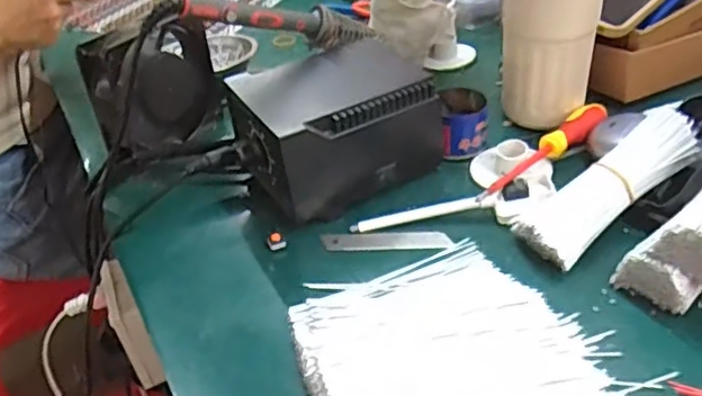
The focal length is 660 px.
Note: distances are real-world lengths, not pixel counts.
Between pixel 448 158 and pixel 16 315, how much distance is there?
726 mm

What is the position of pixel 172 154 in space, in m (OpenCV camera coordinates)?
(-0.149, -0.036, 0.546)

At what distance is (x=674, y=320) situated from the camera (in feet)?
1.336

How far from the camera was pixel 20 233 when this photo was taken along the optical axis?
0.877 meters

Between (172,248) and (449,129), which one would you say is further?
(449,129)

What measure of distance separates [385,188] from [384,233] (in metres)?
0.046

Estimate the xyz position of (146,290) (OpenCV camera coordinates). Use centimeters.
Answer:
(-14.2, 6.4, 45.5)

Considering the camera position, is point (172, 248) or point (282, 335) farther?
point (172, 248)

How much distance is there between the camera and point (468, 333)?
39.1 cm

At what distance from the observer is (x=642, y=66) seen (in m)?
0.577

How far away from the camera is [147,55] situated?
56.5 cm

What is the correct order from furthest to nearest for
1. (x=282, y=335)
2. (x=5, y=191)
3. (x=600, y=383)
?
1. (x=5, y=191)
2. (x=282, y=335)
3. (x=600, y=383)

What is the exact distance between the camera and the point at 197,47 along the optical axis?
0.601 meters

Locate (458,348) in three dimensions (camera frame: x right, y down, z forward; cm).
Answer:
(6.3, 8.8, 38.3)

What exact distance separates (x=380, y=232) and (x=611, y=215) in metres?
0.163

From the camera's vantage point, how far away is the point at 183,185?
530mm

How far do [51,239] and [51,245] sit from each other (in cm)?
1.5

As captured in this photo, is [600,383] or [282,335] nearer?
[600,383]

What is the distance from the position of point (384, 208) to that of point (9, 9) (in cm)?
49.0

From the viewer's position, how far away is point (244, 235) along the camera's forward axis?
19.70 inches

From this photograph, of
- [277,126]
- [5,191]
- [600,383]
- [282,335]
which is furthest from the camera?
[5,191]

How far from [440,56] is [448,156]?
194mm

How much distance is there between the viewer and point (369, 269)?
1.538 feet
